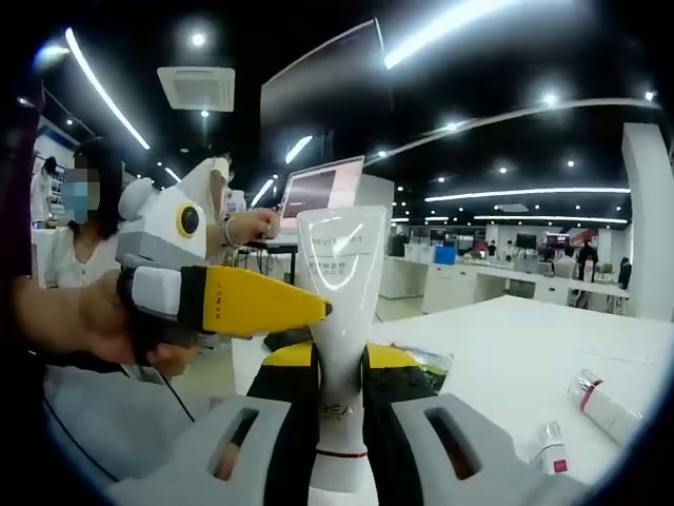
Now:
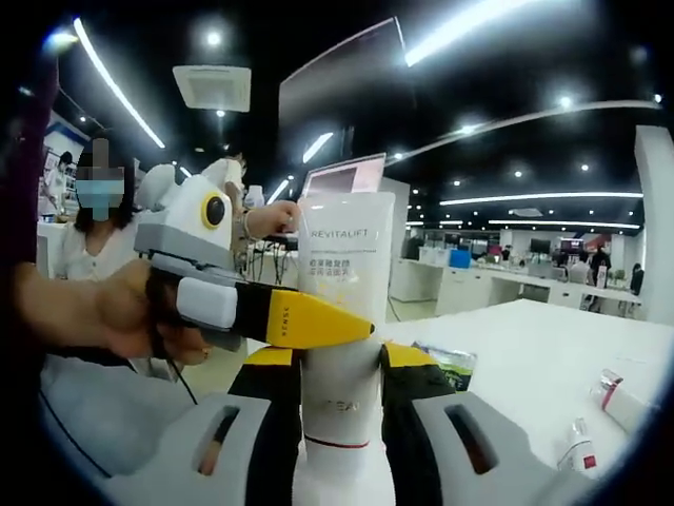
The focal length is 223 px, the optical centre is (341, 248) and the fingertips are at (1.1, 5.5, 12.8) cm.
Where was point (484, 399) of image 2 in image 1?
[466, 401]
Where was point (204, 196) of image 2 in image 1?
[179, 207]
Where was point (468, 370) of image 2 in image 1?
[443, 370]
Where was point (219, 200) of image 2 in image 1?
[193, 211]
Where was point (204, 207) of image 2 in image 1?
[179, 216]
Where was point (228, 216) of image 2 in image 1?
[202, 226]
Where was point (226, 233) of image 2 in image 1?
[201, 242]
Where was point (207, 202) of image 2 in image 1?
[182, 213]
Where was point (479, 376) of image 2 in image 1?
[455, 377]
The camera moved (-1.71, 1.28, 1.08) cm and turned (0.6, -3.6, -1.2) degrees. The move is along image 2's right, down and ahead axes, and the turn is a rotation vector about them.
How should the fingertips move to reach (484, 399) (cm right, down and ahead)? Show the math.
In image 1: (466, 401)
Lens distortion: too large to triangulate
Depth ≈ 17.8 cm
Right of the camera ≈ 17.1 cm
Down from the camera ≈ 18.0 cm
From the fingertips = (right, down, depth) − fingertips = (17.1, 18.0, 17.8) − (1.1, 5.5, 12.8) = (16.0, 12.5, 5.0) cm
Would closing now pinch that exact spot? no
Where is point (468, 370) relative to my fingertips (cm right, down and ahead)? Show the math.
In image 1: (443, 370)
Lens distortion: too large to triangulate
Depth ≈ 24.9 cm
Right of the camera ≈ 18.4 cm
Down from the camera ≈ 17.7 cm
From the fingertips = (right, down, depth) − fingertips = (18.4, 17.7, 24.9) − (1.1, 5.5, 12.8) = (17.3, 12.2, 12.1) cm
Would closing now pinch that exact spot? no
